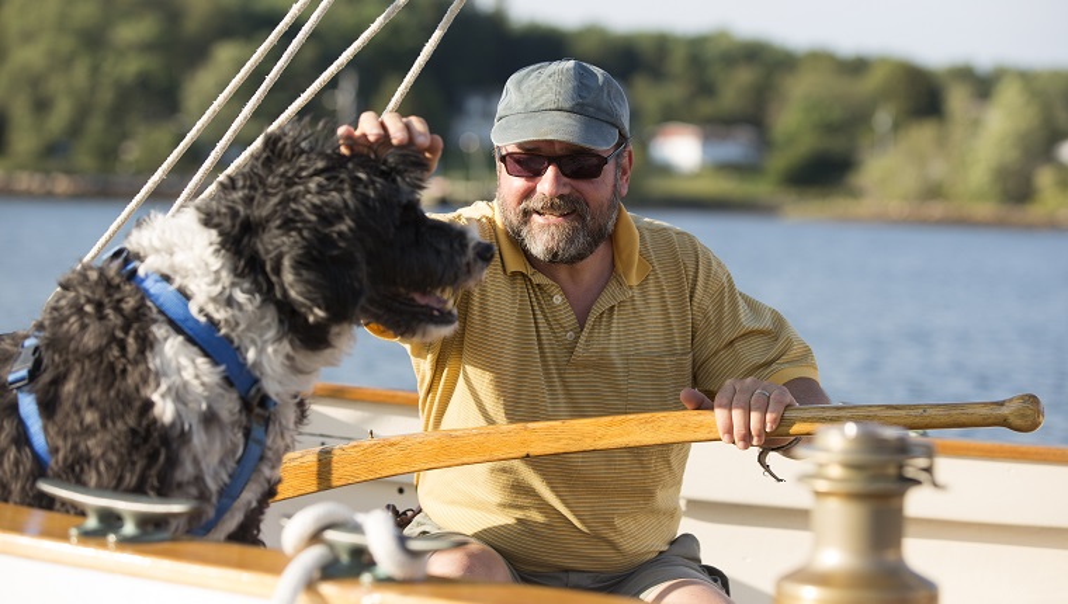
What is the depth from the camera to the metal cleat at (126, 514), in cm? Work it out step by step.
Edges: (36, 484), (197, 508)
Real span parallel to the image plane ≈ 31.4 cm
Span in the image = sqrt((197 - 36)^2 + (508 - 484)^2) = 163 px
Focal length ≈ 1430 px
Depth = focal length * real span / span in the image = 1430 * 31.4 / 163 = 275.5 cm
